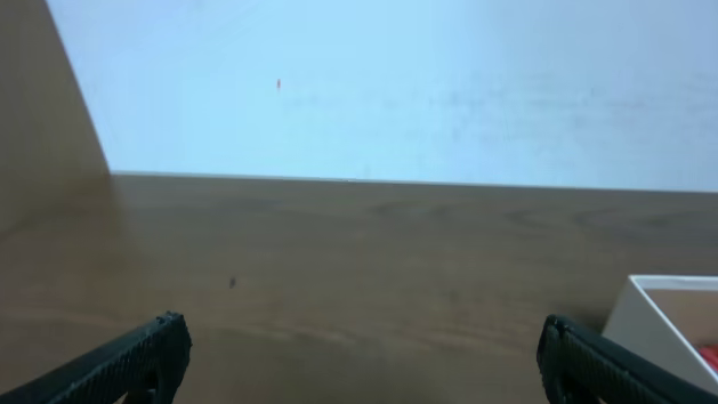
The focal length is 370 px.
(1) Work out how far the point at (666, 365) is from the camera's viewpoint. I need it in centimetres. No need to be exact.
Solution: 23
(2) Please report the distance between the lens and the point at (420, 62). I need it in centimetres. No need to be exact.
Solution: 54
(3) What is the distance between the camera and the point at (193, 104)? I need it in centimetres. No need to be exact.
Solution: 61
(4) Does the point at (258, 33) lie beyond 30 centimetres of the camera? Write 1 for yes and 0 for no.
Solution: 1
